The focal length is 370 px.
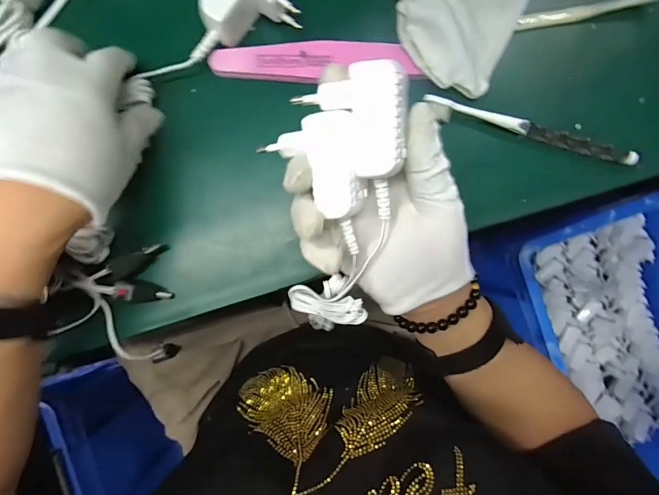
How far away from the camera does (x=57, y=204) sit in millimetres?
209

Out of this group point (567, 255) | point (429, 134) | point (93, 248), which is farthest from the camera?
point (567, 255)

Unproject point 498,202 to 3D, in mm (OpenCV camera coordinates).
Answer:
(144, -38, 311)

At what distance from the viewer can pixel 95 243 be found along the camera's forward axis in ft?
0.950

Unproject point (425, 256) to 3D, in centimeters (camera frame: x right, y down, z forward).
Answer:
(5.9, 0.6, 22.5)

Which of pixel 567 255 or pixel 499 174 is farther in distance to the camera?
pixel 567 255

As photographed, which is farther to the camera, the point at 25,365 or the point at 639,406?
the point at 639,406

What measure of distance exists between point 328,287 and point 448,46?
0.685ft

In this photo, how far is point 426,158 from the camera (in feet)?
0.674

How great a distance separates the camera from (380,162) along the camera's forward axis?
0.198m

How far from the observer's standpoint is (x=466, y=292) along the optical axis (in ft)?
0.837

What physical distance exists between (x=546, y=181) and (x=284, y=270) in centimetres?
23.4

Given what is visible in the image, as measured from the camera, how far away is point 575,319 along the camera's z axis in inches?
29.42

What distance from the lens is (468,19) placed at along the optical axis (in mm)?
305

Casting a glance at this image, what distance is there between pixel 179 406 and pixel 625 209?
0.647m

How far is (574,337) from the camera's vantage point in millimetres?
719

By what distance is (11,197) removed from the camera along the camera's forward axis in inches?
7.76

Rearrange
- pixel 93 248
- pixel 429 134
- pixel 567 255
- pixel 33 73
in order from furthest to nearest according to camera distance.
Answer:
pixel 567 255 > pixel 93 248 > pixel 33 73 > pixel 429 134

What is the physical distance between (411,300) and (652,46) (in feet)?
1.270

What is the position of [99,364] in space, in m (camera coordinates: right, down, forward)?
(-0.458, 0.234, 0.747)

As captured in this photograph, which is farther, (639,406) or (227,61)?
(639,406)

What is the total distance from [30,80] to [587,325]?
93.0 centimetres

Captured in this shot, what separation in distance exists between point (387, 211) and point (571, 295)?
2.321 ft
